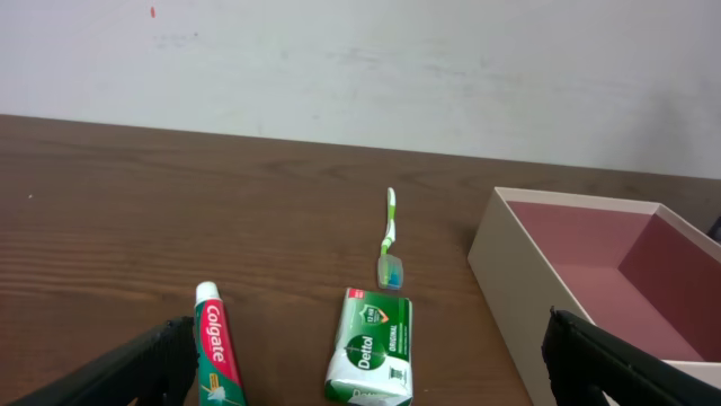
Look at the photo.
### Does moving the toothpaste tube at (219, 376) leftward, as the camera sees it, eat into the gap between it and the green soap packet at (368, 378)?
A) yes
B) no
B)

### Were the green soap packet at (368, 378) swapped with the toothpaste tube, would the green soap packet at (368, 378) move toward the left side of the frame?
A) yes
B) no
A)

